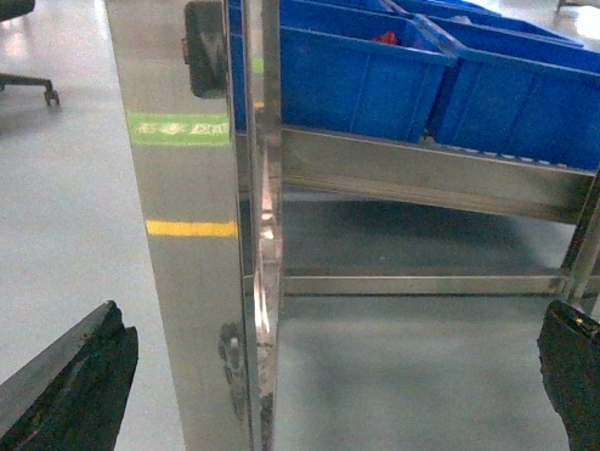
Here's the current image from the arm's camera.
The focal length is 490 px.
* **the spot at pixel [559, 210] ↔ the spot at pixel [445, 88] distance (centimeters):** 31.3
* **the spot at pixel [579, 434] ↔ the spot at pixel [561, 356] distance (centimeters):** 1.4
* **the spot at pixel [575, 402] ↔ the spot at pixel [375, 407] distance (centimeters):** 70.9
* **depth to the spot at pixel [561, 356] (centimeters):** 9.5
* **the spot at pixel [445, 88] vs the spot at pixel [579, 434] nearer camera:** spot at pixel [579, 434]
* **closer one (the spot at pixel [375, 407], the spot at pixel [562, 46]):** spot at pixel [375, 407]
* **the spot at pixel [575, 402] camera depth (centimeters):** 9.3
